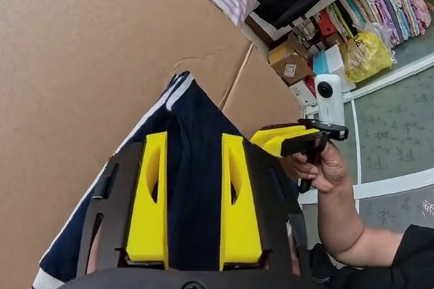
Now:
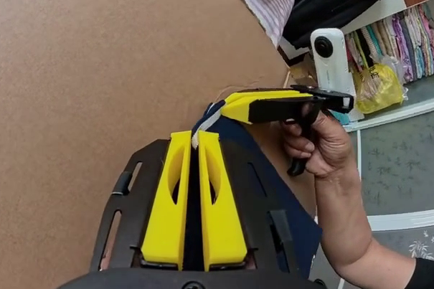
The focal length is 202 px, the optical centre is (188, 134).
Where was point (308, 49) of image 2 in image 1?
[291, 27]
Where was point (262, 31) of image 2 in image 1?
[220, 12]
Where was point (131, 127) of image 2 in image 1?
[102, 93]
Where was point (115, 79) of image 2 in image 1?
[88, 62]
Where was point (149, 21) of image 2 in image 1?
[112, 20]
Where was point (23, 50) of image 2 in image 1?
[23, 52]
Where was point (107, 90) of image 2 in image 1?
[83, 70]
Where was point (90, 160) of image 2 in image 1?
[74, 117]
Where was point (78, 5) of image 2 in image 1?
[58, 17]
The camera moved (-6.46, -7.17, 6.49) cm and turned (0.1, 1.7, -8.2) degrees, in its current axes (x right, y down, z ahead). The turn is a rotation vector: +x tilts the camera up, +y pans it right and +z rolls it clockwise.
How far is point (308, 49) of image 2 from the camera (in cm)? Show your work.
Match in image 1: (291, 27)
Lens distortion: too large to triangulate
Depth: about 174.3 cm
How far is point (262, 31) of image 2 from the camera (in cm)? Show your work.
Match in image 1: (220, 12)
Lens distortion: too large to triangulate
Depth: about 44.7 cm
